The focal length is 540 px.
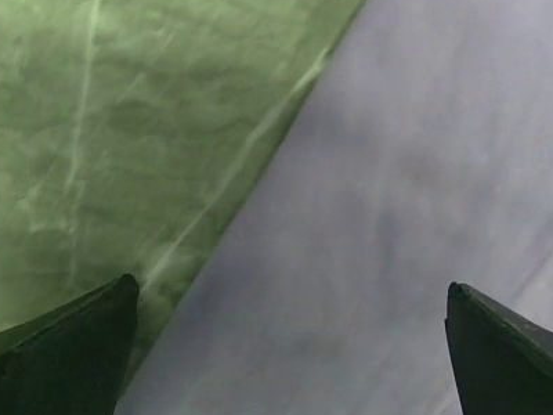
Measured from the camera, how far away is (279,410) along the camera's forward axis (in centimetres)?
18.2

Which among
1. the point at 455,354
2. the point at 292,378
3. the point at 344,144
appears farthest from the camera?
the point at 292,378

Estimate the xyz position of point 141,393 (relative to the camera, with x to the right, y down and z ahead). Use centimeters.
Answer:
(-4.1, 5.7, 16.6)

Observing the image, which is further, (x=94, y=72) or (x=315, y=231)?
(x=315, y=231)

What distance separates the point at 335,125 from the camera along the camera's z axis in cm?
15.6

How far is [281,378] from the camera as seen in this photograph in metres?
0.178

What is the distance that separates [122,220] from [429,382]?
12.6 centimetres

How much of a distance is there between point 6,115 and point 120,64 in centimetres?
2.9

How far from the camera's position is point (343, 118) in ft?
0.511

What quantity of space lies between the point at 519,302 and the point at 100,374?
0.145m

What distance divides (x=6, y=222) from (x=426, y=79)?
121mm

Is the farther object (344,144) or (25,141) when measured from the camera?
(344,144)

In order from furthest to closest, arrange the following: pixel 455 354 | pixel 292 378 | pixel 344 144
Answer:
pixel 292 378 > pixel 344 144 > pixel 455 354

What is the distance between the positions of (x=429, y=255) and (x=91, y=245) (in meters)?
0.105

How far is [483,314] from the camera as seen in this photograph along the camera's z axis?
11.4cm

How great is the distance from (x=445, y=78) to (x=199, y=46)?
0.073m

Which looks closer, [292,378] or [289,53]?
[289,53]

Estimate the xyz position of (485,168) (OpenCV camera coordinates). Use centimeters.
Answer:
(6.8, -1.3, 17.3)

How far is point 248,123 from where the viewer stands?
0.488ft

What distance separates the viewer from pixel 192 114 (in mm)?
144

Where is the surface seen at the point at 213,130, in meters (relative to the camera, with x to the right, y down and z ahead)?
(-0.017, -0.020, 0.147)

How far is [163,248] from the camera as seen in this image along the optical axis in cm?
15.3

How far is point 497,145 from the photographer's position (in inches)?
6.73
